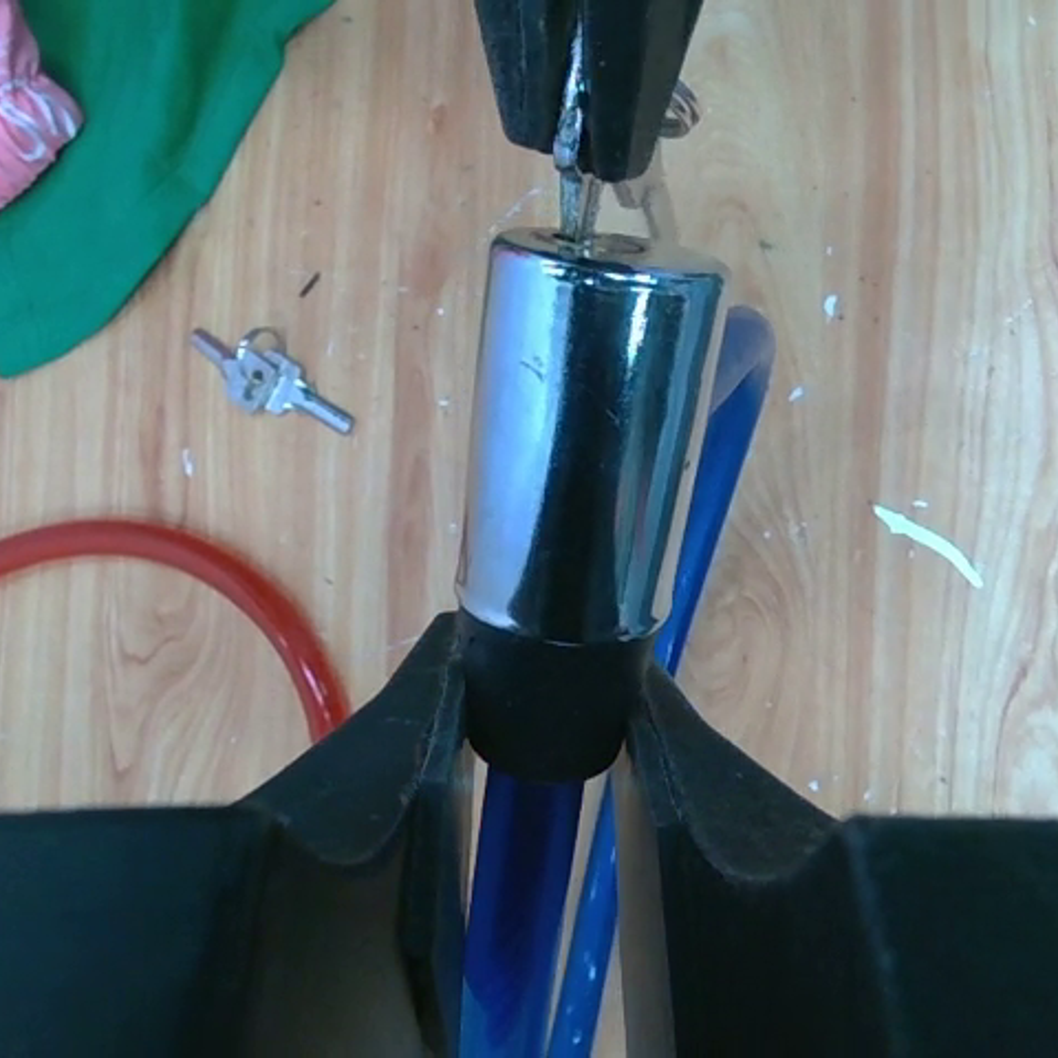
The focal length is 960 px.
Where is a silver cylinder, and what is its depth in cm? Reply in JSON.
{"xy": [605, 309], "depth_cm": 8.8}
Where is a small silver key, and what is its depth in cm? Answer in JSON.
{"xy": [265, 386], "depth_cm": 31.6}
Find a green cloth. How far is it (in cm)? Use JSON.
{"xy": [168, 65], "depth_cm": 32.3}
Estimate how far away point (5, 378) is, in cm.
35.2
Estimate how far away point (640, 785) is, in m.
0.097
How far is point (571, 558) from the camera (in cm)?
9.9
